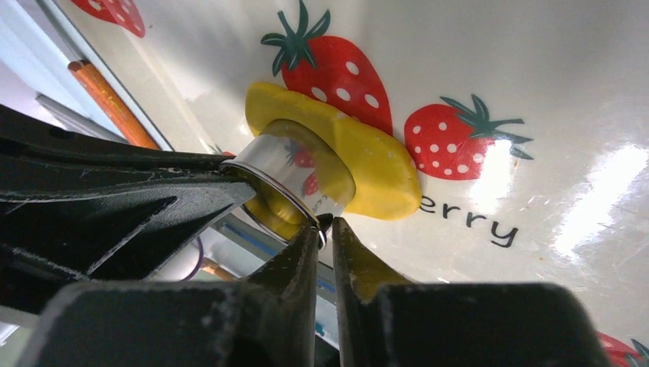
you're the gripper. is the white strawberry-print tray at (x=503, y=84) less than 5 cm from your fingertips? nope
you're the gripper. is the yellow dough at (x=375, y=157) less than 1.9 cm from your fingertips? nope
